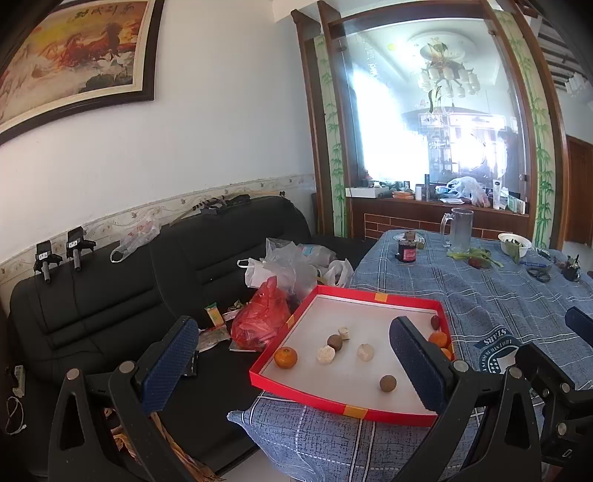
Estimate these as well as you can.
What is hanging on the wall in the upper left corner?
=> A framed painting of horses
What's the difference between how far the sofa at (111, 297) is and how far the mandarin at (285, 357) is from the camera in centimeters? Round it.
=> It's 40 cm deeper.
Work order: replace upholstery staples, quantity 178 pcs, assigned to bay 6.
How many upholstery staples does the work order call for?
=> 178 pcs
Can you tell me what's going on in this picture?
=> Dark robot arms or grippers reach into a living room where a red-rimmed tray of small round items sits on a cloth-covered table beside a black sofa.
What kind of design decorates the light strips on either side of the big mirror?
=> They are decorated with green bamboo stalks and leaves.
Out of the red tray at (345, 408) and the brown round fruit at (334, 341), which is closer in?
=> Pretty sure it's the red tray.
